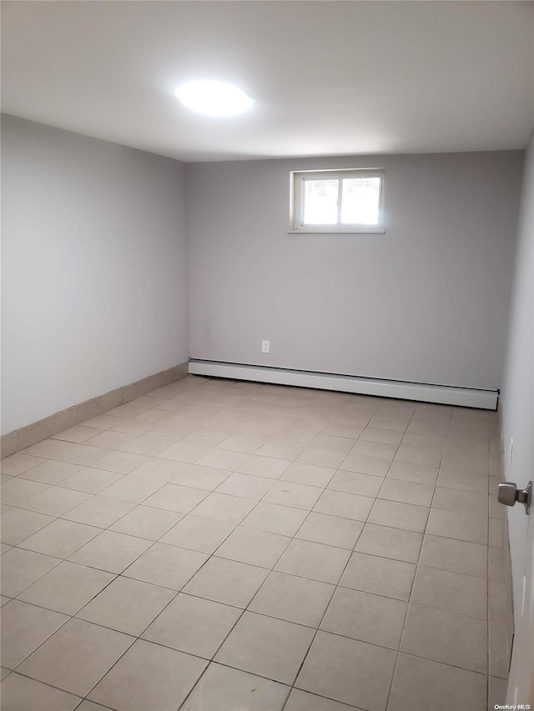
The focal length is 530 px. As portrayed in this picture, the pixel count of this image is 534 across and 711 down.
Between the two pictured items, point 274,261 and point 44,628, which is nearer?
point 44,628

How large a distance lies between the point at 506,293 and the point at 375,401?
1.41 m

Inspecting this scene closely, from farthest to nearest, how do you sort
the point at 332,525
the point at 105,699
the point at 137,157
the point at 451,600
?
the point at 137,157, the point at 332,525, the point at 451,600, the point at 105,699

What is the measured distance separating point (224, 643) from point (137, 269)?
3.41 m

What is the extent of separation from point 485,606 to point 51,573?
1.79 m

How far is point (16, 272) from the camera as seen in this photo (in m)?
3.39

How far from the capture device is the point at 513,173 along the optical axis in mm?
4195

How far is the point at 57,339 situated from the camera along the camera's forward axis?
3.80m

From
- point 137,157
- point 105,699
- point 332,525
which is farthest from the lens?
point 137,157

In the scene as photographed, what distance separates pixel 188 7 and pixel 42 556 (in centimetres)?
225

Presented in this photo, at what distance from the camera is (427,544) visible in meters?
2.54

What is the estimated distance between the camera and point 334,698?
5.53ft

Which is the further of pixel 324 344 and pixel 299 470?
pixel 324 344

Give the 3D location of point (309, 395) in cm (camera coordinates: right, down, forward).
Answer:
(39, 37, 495)

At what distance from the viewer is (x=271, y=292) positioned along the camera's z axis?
514cm

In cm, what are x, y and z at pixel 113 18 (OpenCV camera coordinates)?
(-50, -111, 175)

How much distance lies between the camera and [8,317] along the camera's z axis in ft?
11.0

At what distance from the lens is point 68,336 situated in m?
3.90

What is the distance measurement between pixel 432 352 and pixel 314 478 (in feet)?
6.59

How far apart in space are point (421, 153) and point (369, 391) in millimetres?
2084

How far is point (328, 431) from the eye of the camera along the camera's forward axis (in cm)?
403

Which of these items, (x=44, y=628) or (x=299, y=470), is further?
(x=299, y=470)

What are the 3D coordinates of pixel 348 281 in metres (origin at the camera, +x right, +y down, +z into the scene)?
(0.74, -0.67, 4.85)
